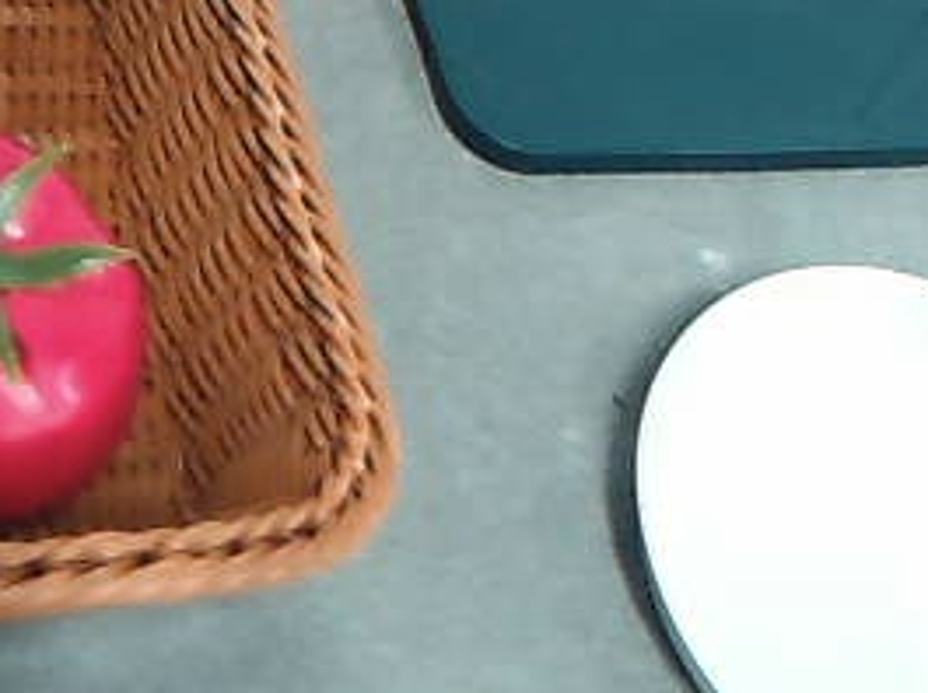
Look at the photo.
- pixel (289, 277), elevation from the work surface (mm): 57
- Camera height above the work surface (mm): 353
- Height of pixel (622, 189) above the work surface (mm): 0
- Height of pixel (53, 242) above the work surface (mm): 77
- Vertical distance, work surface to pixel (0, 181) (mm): 81
